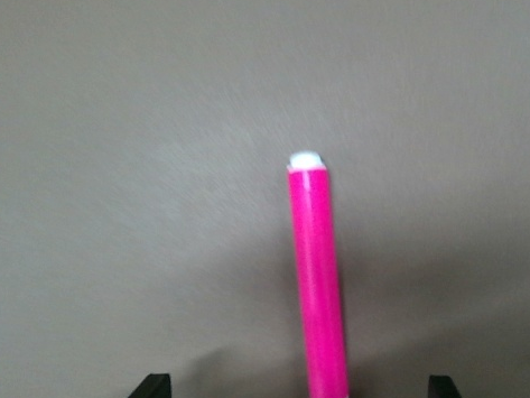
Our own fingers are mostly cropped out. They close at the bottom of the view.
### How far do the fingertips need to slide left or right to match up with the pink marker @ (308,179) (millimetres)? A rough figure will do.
Right by 3 mm.

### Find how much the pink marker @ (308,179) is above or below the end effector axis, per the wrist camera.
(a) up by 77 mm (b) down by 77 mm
a

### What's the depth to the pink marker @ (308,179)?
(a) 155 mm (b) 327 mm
a

